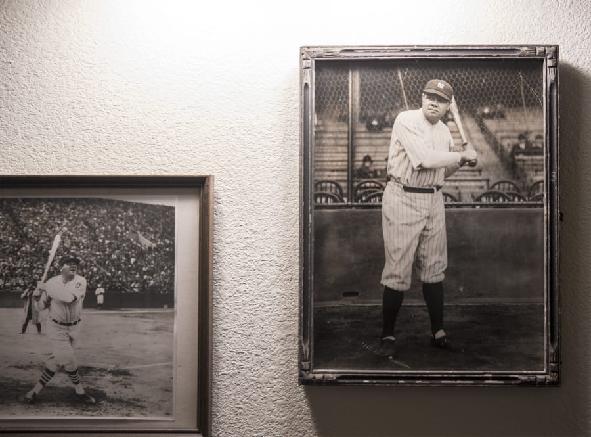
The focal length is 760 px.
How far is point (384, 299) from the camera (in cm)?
107.8
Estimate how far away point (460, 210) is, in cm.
108.0
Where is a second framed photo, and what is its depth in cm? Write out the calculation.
Position in the image: (431, 216)
Edge pixels: (428, 48), (431, 384)
Span in the image = sqrt((431 - 428)**2 + (384 - 48)**2) = 336 px
True span ~ 47.5 cm
Depth = focal length * true span / span in the image = 760 * 47.5 / 336 = 107.4 cm
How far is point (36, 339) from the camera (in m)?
1.090
